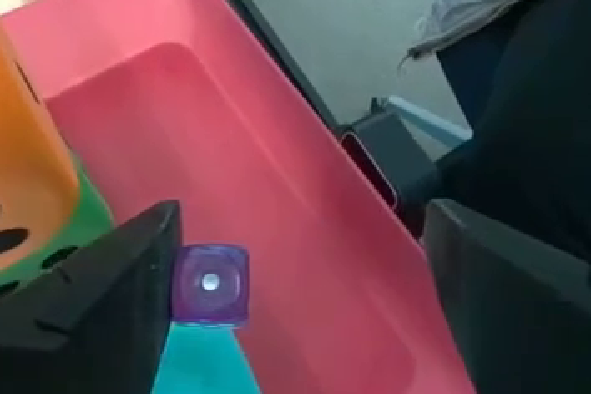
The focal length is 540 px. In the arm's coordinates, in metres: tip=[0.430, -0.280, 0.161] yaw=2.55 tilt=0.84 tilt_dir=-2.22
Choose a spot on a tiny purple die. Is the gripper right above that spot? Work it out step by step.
Tiny purple die: pixel (212, 284)
Where the gripper would land: (257, 329)
Offset right in the picture ≈ -0.018 m
Offset up in the picture ≈ -0.016 m (measured in the arm's xy plane; from this camera angle, the point appears above the landing spot)
Picture right, in the arm's axes = (cos(yaw), sin(yaw)) = (cos(2.55), sin(2.55)) = (-0.830, 0.558)
Picture up, in the arm's axes = (-sin(yaw), cos(yaw)) = (-0.558, -0.830)
Move = offset right × picture right + offset up × picture up = -0.018 × (-0.830, 0.558) + (-0.016) × (-0.558, -0.830) = (0.024, 0.003) m
Target = tip + move = (0.430, -0.280) + (0.024, 0.003) = (0.454, -0.277) m
Distance to move = √(0.024² + 0.003²) = 0.024 m
Lined up (within 0.02 m)? 0.024 ≥ 0.02, so no
